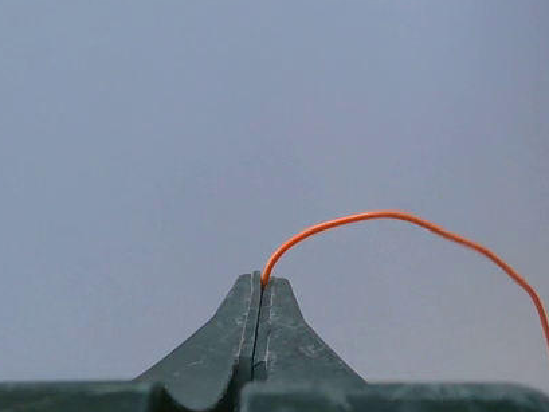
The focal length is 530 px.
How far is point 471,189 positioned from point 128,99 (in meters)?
0.447

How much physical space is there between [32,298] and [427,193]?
47.1cm

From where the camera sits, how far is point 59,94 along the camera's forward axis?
1.673 feet

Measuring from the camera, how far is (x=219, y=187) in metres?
0.573

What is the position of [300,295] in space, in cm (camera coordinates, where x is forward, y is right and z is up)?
(62.1, 3.0, -10.7)

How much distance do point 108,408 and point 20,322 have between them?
1.795 feet

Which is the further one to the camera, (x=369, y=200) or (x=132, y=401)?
(x=369, y=200)

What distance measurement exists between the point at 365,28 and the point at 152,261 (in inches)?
14.20

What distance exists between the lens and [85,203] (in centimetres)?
52.7

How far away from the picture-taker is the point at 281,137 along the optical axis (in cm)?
59.3

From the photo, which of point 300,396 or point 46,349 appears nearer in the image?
point 300,396

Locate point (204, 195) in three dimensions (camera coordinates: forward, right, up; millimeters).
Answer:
(568, -75, 11)

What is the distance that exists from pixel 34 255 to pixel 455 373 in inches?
21.66

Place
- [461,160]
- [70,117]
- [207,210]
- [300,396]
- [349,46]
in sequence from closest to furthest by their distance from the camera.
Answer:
[300,396]
[70,117]
[207,210]
[349,46]
[461,160]

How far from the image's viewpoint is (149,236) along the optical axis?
552 mm

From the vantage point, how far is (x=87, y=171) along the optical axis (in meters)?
0.525

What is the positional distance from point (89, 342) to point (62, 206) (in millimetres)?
144

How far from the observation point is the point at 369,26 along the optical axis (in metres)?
0.622

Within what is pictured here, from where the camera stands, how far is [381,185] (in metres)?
0.643

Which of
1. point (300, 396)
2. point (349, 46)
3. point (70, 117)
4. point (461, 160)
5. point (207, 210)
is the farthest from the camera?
point (461, 160)

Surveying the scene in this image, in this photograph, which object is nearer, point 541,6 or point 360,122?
point 360,122

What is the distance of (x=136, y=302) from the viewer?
0.554 metres

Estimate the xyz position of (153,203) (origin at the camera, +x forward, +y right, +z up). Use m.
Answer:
(0.550, -0.126, 0.002)
